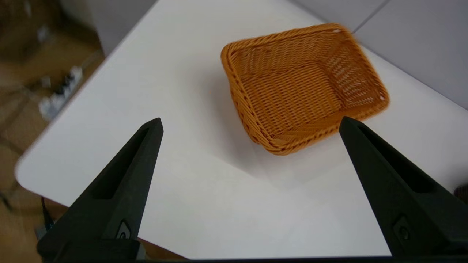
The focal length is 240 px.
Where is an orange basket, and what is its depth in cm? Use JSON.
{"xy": [304, 81], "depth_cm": 50.3}
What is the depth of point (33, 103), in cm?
100.1
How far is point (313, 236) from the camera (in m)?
0.41
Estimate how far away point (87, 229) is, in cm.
6.3
